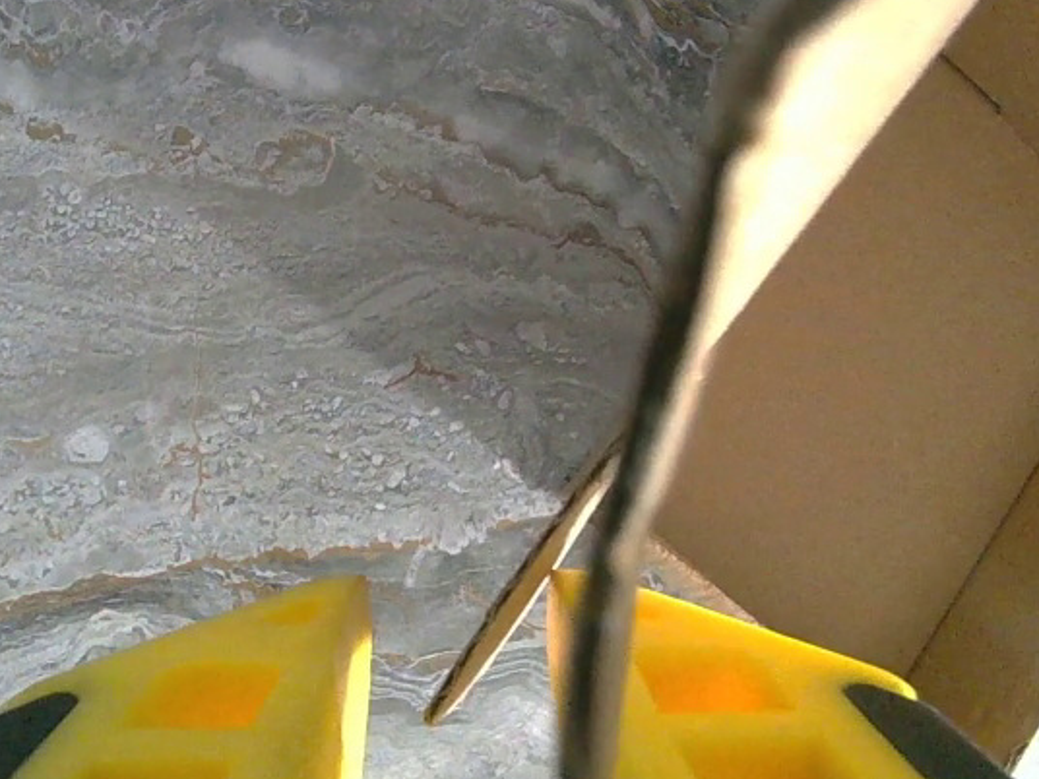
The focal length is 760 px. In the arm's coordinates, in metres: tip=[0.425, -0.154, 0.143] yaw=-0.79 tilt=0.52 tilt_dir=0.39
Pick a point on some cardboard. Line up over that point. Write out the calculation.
Cardboard: pixel (857, 497)
Going straight down, the gripper lands at: (360, 469)
Error right in the picture ≈ 0.164 m
Error up in the picture ≈ -0.016 m
Picture right, in the arm's axes = (cos(yaw), sin(yaw)) = (cos(-0.79), sin(-0.79)) = (0.704, -0.710)
Picture up, in the arm's axes = (-sin(yaw), cos(yaw)) = (0.710, 0.704)
Move = error right * picture right + error up * picture up = 0.164 * (0.704, -0.710) + (-0.016) * (0.710, 0.704) = (0.104, -0.128) m
Goal = tip + move = (0.425, -0.154) + (0.104, -0.128) = (0.529, -0.282) m
Length of the move = sqrt(0.104^2 + (-0.128)^2) = 0.165 m
Lined up to begin with (within 0.02 m)? 0.165 >= 0.02, so no
